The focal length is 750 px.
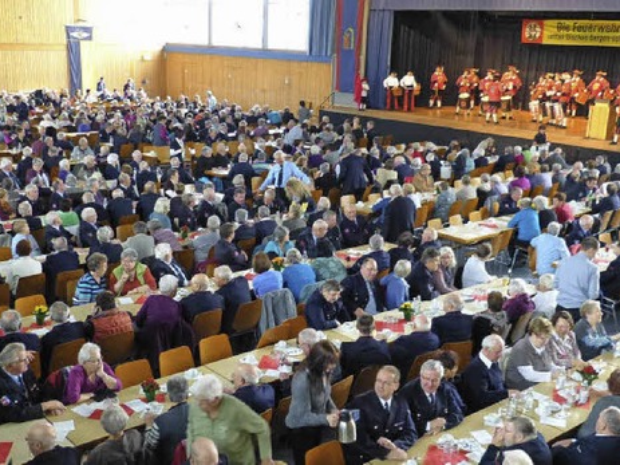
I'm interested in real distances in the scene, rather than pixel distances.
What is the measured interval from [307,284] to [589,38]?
19.7 metres

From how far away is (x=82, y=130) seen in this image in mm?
21048

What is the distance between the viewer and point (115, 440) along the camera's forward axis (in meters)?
4.87

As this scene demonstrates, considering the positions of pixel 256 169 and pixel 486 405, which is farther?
pixel 256 169

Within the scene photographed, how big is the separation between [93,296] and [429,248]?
3.98m

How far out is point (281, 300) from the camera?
834cm

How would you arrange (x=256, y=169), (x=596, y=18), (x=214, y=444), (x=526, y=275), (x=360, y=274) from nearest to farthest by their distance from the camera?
(x=214, y=444), (x=360, y=274), (x=526, y=275), (x=256, y=169), (x=596, y=18)

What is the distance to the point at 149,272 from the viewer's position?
28.6 ft

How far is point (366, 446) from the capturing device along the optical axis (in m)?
5.50

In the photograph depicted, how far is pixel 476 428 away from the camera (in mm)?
5863

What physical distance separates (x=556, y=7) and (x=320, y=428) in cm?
1814

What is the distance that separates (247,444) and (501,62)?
25.0 metres

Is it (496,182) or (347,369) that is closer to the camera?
(347,369)

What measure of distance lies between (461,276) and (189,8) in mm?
28453

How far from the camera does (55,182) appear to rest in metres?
12.2

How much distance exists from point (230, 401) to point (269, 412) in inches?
27.0

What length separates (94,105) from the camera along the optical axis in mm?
27533

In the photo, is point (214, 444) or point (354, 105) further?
point (354, 105)

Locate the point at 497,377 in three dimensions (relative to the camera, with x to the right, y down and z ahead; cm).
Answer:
(161, 124, 651)

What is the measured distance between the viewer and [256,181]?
585 inches

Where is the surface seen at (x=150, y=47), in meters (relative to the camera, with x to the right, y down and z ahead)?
(-7.60, -8.81, 35.39)

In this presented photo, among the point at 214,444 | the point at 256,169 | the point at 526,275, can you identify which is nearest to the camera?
the point at 214,444

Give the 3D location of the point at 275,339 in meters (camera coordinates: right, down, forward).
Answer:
(-0.35, 1.07, 7.48)
